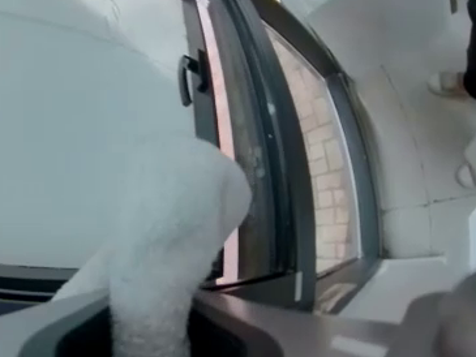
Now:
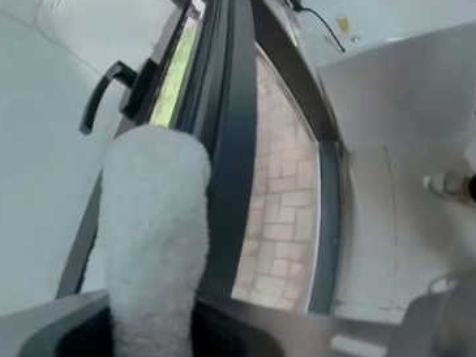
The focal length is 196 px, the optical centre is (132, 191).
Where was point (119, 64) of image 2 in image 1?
[186, 57]
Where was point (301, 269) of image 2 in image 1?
[344, 193]
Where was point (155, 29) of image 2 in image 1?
[180, 23]
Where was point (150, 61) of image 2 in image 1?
[199, 50]
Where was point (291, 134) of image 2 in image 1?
[298, 78]
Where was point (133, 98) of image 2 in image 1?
[203, 80]
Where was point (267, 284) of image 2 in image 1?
[319, 217]
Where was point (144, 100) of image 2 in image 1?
[208, 81]
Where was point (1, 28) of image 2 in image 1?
[93, 46]
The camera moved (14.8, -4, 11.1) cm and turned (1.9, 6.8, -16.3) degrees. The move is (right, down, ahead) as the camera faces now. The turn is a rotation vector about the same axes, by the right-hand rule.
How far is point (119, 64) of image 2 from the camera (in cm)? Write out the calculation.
In image 1: (186, 57)
Lens distortion: too large to triangulate
Depth ≈ 23.7 cm
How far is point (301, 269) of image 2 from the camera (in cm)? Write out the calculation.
In image 1: (344, 193)
Lens distortion: too large to triangulate
Depth ≈ 72.5 cm
